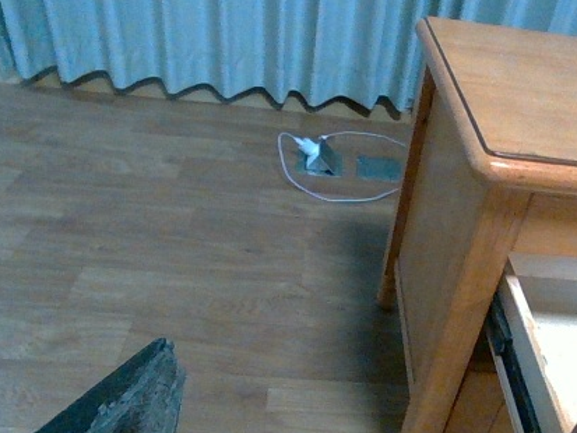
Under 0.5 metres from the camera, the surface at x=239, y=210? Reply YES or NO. NO
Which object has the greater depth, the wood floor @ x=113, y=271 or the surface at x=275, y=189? The surface at x=275, y=189
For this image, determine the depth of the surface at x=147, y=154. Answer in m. Around 1.462 metres
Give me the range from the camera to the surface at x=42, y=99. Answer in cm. Around 168.7 centimetres
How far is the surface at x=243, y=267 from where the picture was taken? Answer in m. Around 1.107 metres
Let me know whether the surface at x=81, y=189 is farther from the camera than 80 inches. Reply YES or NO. NO
